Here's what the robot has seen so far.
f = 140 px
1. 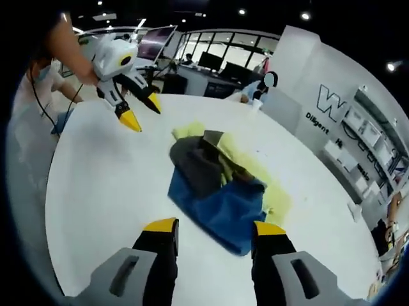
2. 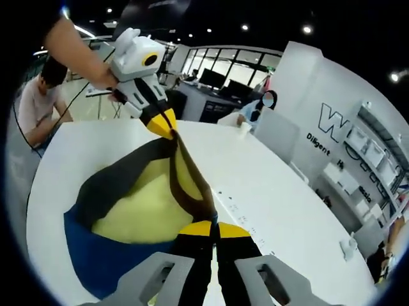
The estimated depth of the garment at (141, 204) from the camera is 22.0 cm.
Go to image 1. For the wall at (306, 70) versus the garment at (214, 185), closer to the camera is the garment.
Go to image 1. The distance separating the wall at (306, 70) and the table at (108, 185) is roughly 289.3 cm.
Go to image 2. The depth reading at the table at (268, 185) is 50.1 cm.
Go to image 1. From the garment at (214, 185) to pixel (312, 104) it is 258.1 cm.
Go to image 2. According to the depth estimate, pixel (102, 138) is 35.3 cm from the camera.
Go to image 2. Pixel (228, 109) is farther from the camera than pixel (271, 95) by 64.2 cm.
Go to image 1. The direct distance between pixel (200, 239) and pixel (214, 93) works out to 228.4 cm.
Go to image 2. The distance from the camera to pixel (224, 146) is 62.1 cm.
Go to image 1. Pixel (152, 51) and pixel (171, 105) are 36.4 cm apart.
